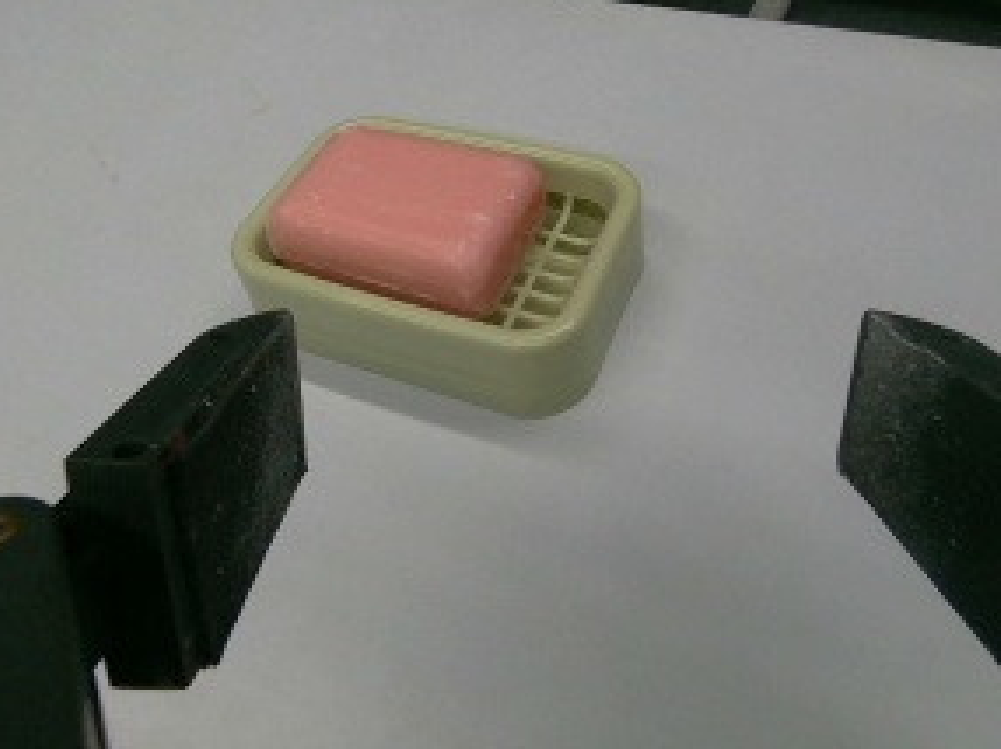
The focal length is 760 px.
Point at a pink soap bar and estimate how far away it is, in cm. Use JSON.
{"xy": [407, 218], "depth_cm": 22.6}
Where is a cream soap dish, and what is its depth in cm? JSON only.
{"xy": [565, 344], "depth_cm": 21.2}
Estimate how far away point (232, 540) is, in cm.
7.9
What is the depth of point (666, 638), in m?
0.189
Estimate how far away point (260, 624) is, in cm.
20.2
